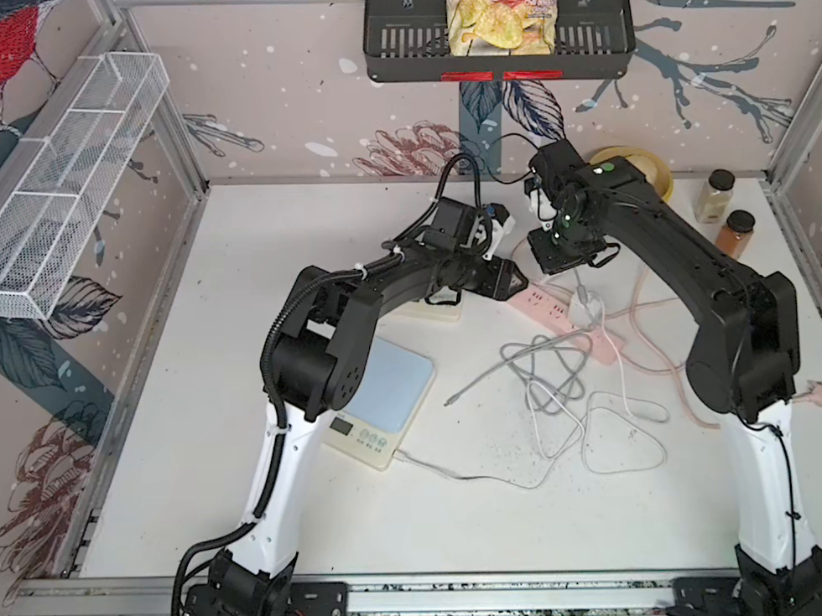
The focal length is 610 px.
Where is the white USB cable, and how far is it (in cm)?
(543, 484), 85.3 cm
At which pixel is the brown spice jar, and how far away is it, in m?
(734, 237), 1.035 m
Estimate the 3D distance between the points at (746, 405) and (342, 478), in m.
0.55
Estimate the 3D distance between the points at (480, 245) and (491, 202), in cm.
8.6
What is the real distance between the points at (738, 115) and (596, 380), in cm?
62.6
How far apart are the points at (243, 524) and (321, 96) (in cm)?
75.1
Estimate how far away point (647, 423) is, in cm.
89.3
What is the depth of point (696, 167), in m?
1.25
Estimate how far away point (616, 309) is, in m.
1.03
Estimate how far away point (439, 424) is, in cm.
90.5
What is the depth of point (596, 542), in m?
0.81
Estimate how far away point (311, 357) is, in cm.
60.8
